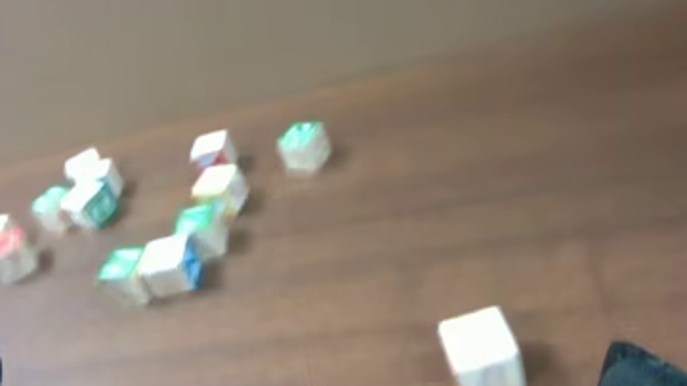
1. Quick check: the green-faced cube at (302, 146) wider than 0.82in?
Yes.
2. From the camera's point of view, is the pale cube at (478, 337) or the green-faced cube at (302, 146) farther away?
green-faced cube
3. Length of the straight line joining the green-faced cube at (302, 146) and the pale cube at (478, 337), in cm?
24.5
